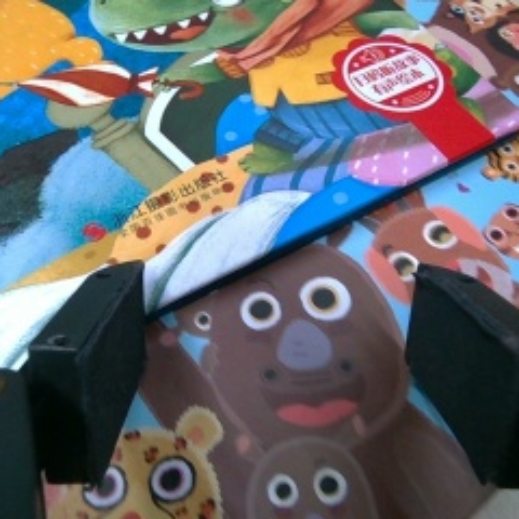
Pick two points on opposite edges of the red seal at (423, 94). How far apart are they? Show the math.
Real size ≈ 4.9 cm
Opposite edges: (348, 50), (493, 136)
Size in the image = sqrt((493 - 348)^2 + (136 - 50)^2) = 169 px
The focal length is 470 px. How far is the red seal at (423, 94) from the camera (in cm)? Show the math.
Distance = focal length * real size / size in the image = 470 * 4.9 / 169 = 13.6 cm
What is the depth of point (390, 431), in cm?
9.8
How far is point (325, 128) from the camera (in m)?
0.122
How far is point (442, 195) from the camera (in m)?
0.129
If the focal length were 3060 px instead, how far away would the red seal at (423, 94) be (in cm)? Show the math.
Distance = focal length * real size / size in the image = 3060 * 4.9 / 169 = 88.7 cm
